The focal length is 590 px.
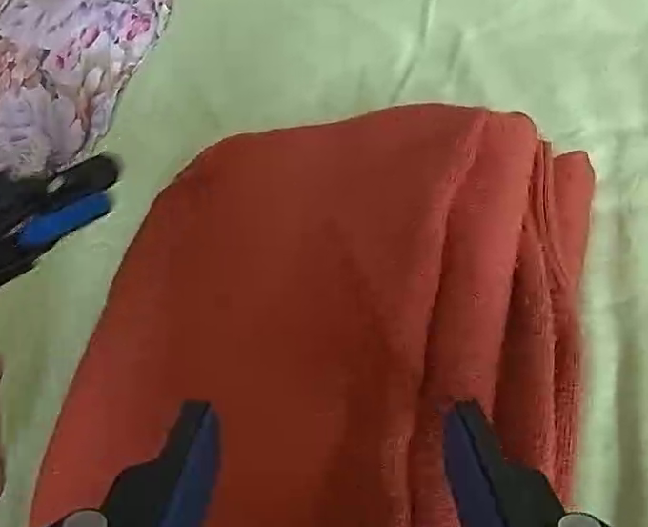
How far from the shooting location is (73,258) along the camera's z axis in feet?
1.661

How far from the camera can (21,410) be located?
40.9cm

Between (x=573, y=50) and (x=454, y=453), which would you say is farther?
(x=573, y=50)

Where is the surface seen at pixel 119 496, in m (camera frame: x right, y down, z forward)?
(-0.033, 0.038, 0.086)

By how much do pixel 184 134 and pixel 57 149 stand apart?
27.7cm

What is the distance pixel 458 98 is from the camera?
0.926ft

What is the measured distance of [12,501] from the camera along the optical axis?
349 millimetres

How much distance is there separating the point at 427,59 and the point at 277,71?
13.6 cm

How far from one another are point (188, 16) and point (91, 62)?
150 millimetres

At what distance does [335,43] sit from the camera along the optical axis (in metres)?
0.374

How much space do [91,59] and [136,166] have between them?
0.749ft

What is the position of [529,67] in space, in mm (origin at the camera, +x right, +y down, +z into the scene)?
(99, -95, 261)

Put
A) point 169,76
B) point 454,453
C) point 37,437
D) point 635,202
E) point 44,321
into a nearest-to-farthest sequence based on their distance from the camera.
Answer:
point 454,453
point 635,202
point 37,437
point 44,321
point 169,76

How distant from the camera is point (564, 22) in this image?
25.7 cm

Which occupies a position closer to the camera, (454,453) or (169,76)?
(454,453)

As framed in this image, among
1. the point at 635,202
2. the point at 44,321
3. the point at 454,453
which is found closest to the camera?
the point at 454,453

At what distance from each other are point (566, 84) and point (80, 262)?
1.366 ft

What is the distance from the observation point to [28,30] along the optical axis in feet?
2.033

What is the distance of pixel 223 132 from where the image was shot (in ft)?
1.396

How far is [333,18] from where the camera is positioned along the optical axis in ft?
1.267

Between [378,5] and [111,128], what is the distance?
1.216 ft

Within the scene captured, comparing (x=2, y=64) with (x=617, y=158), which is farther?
(x=2, y=64)

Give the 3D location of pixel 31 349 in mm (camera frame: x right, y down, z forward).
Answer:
(-251, 73, 459)
